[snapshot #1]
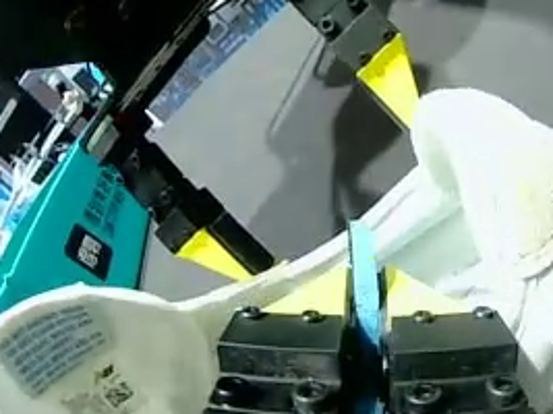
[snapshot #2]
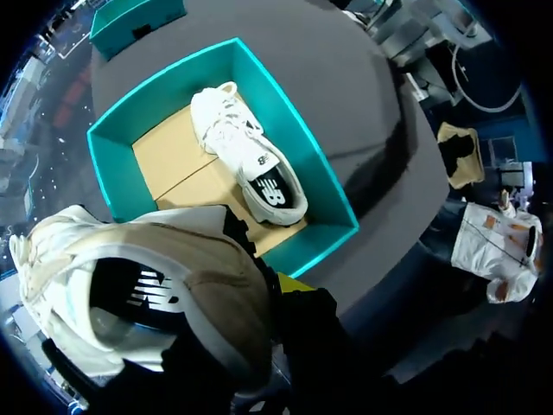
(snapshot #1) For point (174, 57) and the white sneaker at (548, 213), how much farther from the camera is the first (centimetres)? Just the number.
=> 9.6
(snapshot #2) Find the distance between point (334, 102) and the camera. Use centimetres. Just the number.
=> 38.1
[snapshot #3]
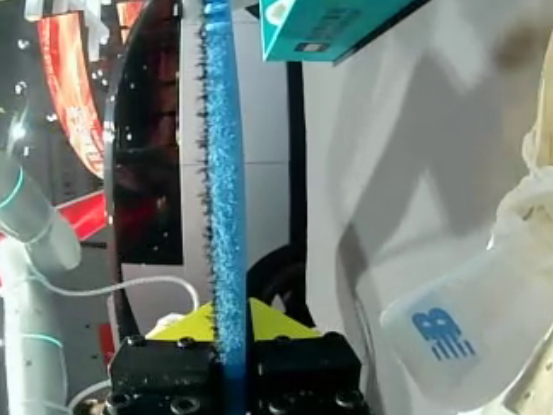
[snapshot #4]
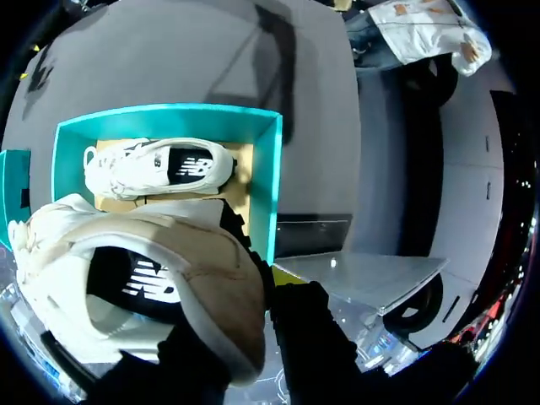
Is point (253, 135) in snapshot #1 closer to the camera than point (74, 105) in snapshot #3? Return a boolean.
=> true
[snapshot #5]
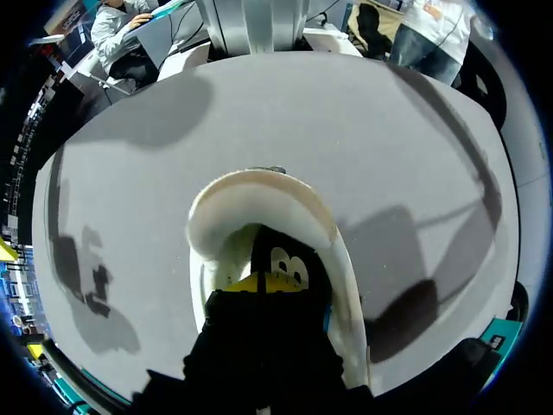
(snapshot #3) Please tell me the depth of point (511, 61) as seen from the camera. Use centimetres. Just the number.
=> 22.8
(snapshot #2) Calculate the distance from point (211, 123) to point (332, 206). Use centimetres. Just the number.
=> 23.5
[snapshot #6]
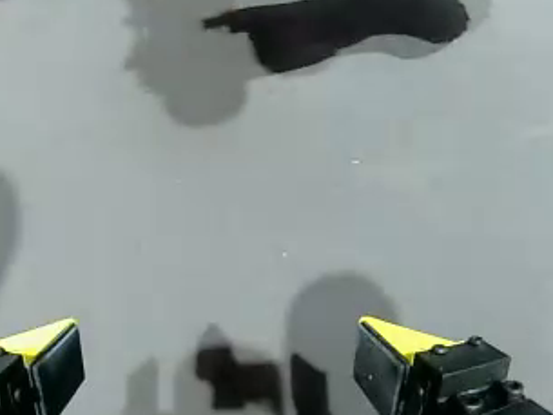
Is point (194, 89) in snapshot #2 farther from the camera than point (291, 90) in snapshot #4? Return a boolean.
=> false
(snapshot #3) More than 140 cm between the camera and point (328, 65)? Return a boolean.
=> false
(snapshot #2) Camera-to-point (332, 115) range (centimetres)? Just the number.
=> 38.1
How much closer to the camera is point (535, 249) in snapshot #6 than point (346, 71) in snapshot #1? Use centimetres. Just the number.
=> 16.2
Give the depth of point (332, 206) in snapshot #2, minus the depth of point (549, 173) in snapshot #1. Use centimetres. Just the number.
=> 20.0
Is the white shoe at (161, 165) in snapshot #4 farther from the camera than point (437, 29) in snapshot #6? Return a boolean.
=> false
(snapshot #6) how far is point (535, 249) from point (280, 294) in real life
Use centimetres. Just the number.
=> 20.9
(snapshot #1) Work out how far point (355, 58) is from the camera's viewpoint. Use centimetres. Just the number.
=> 13.7
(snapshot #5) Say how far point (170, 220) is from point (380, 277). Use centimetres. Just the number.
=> 21.9
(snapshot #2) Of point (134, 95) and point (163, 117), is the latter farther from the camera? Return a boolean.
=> true
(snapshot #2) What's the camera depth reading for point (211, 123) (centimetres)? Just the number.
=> 26.0
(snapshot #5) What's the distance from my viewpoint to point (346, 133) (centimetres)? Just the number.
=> 17.5
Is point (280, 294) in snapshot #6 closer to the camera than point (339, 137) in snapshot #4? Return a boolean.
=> true
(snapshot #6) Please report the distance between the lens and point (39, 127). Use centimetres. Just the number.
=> 29.6
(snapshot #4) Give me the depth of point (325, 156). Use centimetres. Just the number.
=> 38.7
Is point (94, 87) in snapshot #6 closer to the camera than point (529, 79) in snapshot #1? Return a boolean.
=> false
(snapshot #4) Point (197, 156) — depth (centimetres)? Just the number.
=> 27.0
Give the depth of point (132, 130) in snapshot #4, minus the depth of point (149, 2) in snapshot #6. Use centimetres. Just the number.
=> -13.2
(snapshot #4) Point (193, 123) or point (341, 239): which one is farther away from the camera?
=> point (341, 239)
